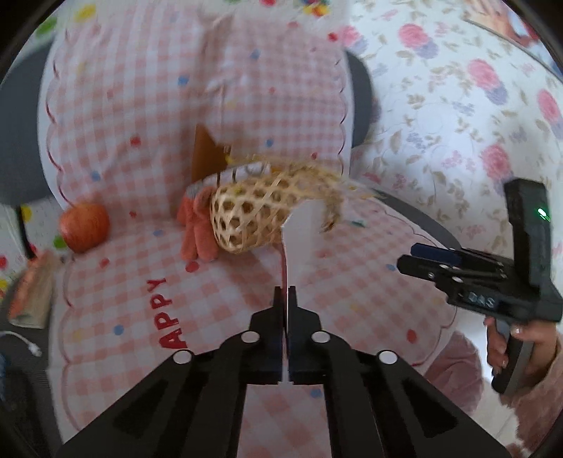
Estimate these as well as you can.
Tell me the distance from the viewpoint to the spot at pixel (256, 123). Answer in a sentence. The spot at pixel (256, 123) is at a depth of 31.0 cm.
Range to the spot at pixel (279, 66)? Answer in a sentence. The spot at pixel (279, 66) is at a depth of 28.2 cm.
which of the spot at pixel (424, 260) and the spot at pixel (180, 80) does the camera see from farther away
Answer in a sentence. Of the spot at pixel (424, 260) and the spot at pixel (180, 80), the more remote from the camera is the spot at pixel (180, 80).
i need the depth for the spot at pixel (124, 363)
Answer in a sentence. From the lens, the spot at pixel (124, 363) is about 11.9 cm away.
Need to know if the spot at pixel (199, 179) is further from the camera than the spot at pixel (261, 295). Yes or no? yes
